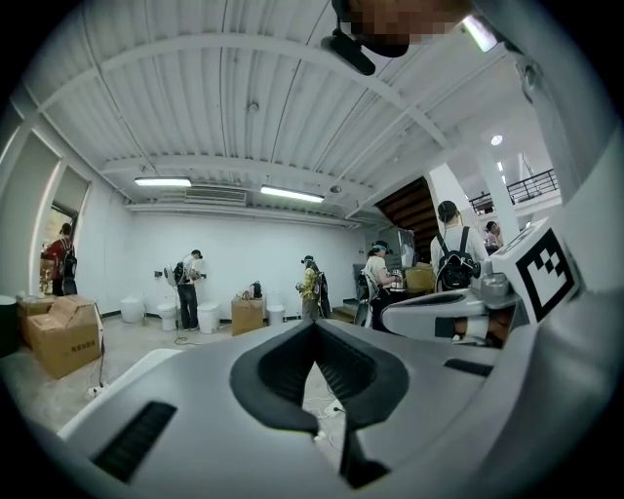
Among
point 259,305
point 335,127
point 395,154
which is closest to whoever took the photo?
point 335,127

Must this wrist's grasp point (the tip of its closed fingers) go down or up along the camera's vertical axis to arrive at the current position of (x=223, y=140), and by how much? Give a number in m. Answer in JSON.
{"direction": "up", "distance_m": 1.565}

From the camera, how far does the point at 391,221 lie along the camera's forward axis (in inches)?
132.25

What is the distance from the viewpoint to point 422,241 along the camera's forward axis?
3.409m

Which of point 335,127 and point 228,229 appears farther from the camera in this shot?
point 228,229

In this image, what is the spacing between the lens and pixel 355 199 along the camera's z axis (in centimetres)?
331.3

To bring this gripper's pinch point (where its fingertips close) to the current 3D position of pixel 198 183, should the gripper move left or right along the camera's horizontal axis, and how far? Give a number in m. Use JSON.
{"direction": "left", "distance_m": 2.074}

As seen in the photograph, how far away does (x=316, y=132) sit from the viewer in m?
1.623

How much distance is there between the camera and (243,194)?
2696mm

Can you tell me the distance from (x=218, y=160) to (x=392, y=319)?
269.8 centimetres

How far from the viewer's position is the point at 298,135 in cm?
168.1

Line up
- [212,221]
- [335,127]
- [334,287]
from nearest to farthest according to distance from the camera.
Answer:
[335,127], [212,221], [334,287]

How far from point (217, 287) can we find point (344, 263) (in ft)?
10.959

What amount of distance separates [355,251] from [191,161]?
4.437 m

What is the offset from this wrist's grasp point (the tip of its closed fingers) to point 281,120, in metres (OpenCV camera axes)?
(-0.379, -1.609, 1.312)

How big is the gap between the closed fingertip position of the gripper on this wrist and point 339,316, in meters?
3.532

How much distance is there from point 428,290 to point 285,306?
293.7cm

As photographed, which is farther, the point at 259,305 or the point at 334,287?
the point at 334,287

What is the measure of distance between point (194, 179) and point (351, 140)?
289.3 cm

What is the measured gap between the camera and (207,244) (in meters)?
2.959

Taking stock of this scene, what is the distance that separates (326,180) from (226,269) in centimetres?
281.0

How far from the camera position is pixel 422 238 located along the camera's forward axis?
10.804 ft

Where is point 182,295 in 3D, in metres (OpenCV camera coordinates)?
(-2.358, 0.853, 2.115)

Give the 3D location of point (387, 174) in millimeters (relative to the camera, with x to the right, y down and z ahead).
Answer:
(1399, -1382, 2394)

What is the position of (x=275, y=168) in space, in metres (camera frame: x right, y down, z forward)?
(-0.590, -1.309, 2.163)

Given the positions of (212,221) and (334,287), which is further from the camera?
(334,287)

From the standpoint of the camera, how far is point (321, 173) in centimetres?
244.6
